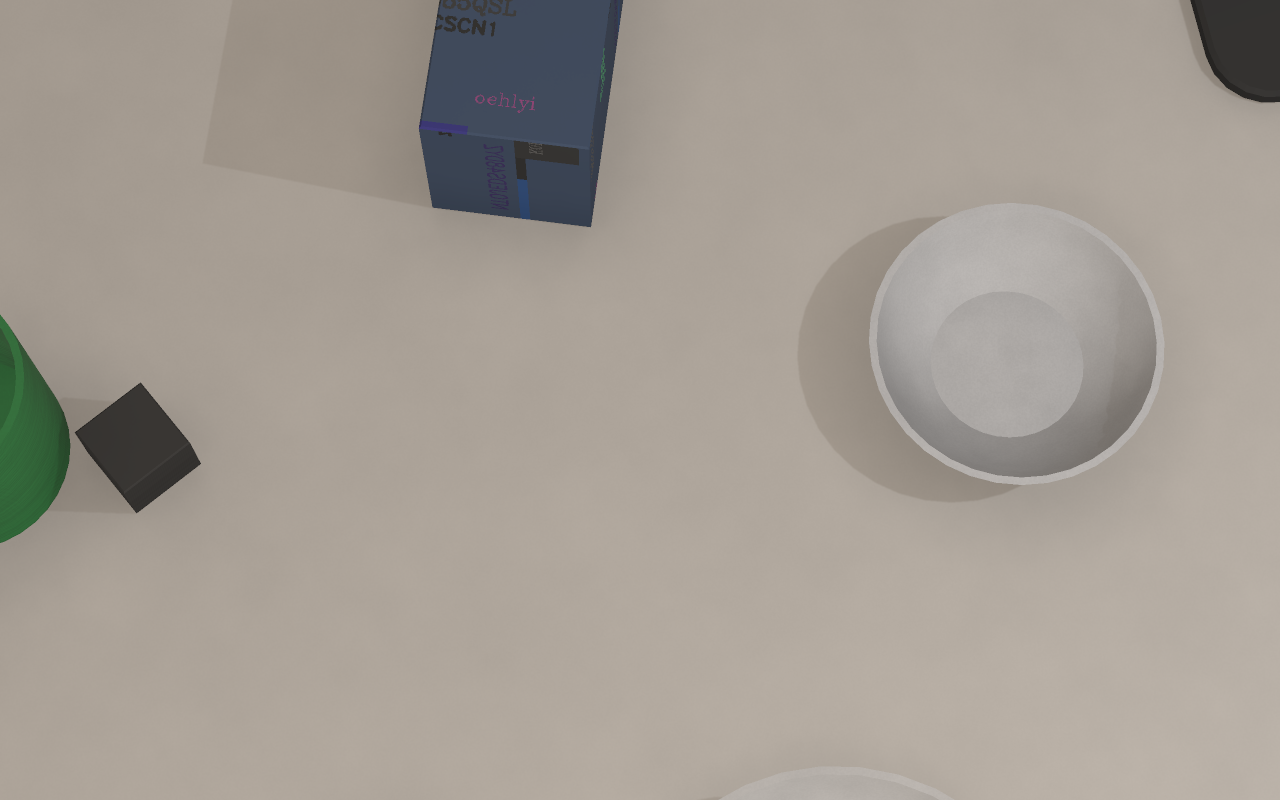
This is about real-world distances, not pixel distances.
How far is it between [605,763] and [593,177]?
0.230 metres

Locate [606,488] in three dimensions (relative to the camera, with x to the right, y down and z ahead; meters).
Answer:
(-0.013, 0.035, 1.140)

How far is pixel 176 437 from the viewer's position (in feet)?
3.647

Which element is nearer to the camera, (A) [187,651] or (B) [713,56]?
(A) [187,651]

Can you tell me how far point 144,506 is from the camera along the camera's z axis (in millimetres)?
1135

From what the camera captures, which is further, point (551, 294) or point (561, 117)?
point (551, 294)

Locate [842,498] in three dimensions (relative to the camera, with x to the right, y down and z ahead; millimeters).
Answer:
(80, 39, 1140)

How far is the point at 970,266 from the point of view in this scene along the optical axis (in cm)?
115.5

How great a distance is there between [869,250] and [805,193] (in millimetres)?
35

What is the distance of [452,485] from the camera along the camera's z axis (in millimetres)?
1140

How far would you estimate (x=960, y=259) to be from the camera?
1.152 m

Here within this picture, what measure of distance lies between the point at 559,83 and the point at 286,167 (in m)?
0.143

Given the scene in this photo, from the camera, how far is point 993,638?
44.27 inches

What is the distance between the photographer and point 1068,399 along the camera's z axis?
1.148 metres

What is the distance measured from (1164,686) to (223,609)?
36.7 cm

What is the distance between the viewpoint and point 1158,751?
3.649 ft
